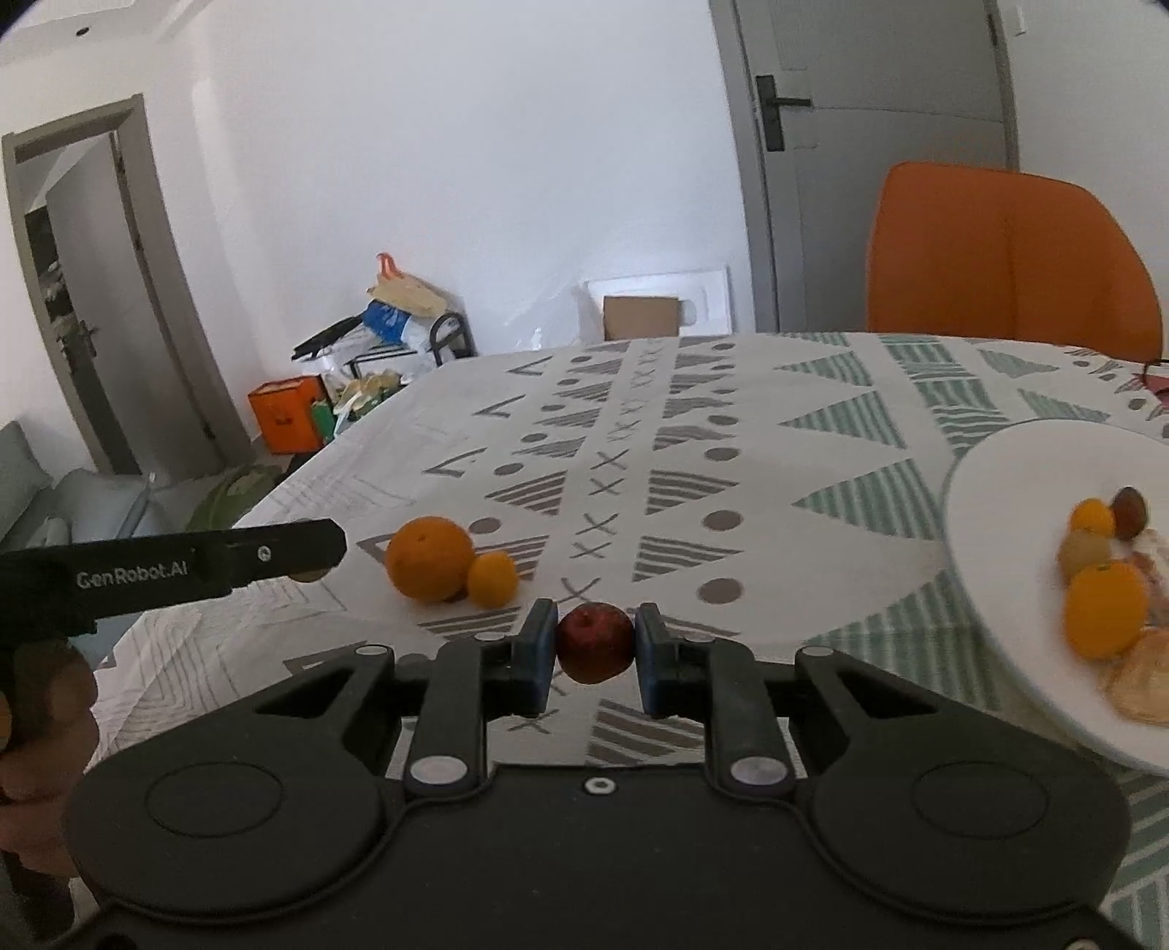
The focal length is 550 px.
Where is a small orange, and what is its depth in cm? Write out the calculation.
Position in the image: (493, 579)
Edge pixels: (493, 552), (493, 609)
Apparent size = 609 - 552 = 57 px
Real size: about 2.6 cm
Distance = focal length * real size / apparent size = 550 * 2.6 / 57 = 25.1 cm
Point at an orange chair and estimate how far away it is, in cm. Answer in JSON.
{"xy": [1007, 256], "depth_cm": 53.8}
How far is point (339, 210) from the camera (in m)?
1.74
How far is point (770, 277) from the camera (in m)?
1.51
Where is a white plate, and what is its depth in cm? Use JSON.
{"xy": [1023, 468], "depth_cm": 20.3}
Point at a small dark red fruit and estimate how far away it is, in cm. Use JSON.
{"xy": [596, 641], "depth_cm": 11.7}
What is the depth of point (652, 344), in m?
0.49
